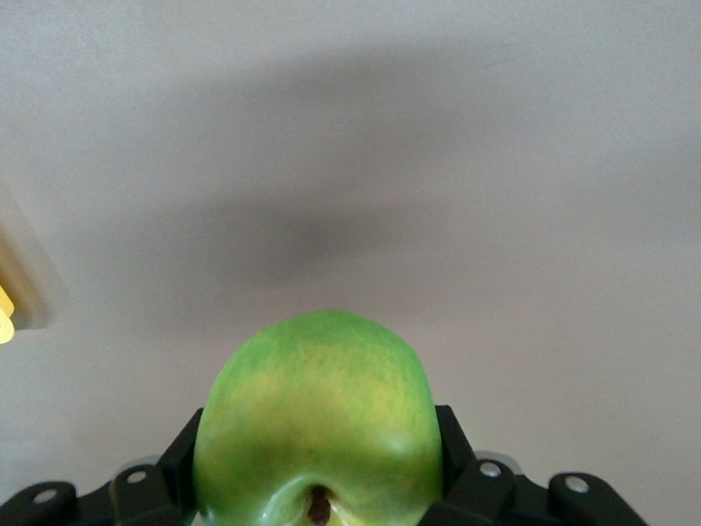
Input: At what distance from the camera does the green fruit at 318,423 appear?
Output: That's 0.110 m.
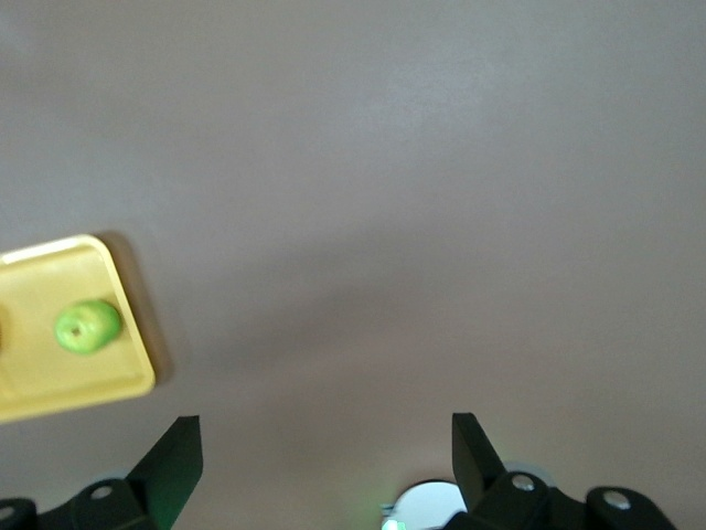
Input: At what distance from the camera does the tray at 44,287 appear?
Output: That's 0.669 m.
